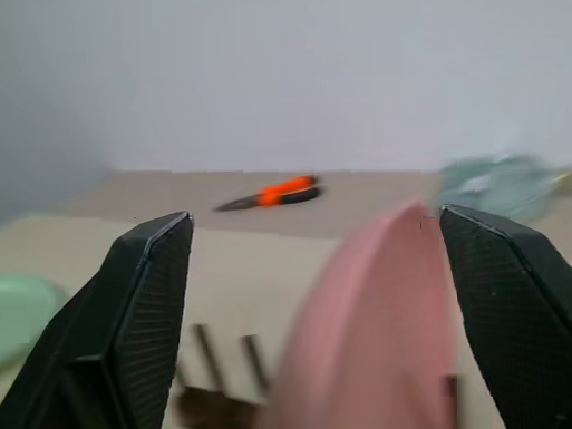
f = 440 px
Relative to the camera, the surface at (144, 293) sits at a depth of 69 millimeters.
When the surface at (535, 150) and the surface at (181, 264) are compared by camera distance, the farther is the surface at (535, 150).
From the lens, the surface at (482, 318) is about 84 millimeters away.
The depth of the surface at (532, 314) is 68 millimeters.
